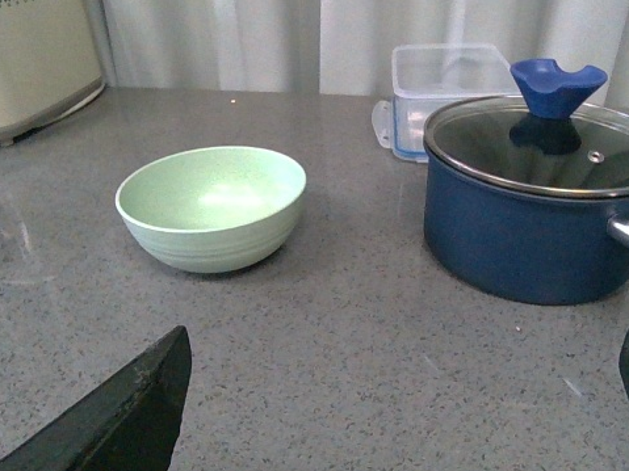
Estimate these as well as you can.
Input: Tell which is farther away: point (126,320) or point (272,406).
Output: Point (126,320).
Input: Which is the more faraway one, point (369,382) or point (1,78)?
Output: Point (1,78).
Input: Looking from the camera, how much further away is point (113,78) than point (267,143)?
Output: Approximately 7.7 inches.
